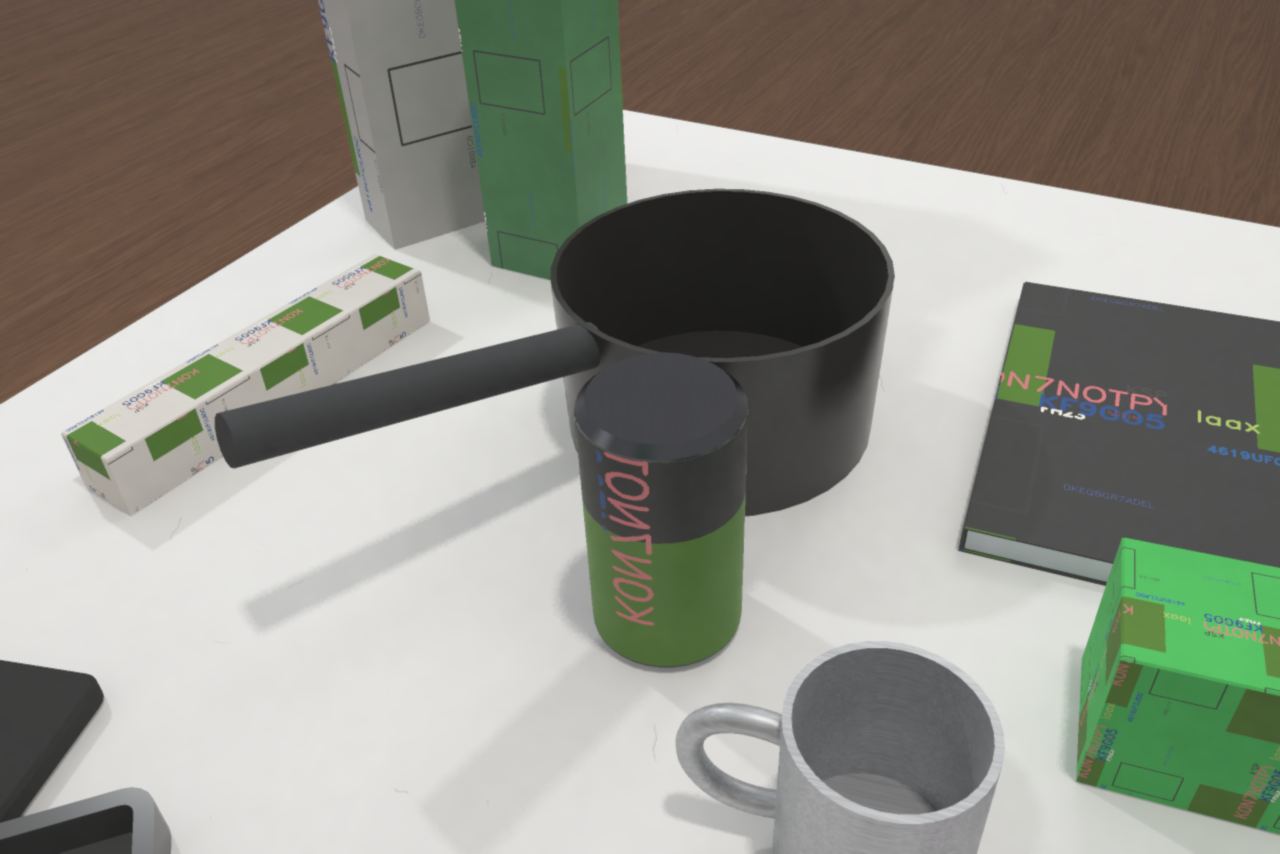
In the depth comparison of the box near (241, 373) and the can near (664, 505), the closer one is the can.
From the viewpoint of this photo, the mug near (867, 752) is 401 mm away.
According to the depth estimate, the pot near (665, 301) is 636 mm from the camera.
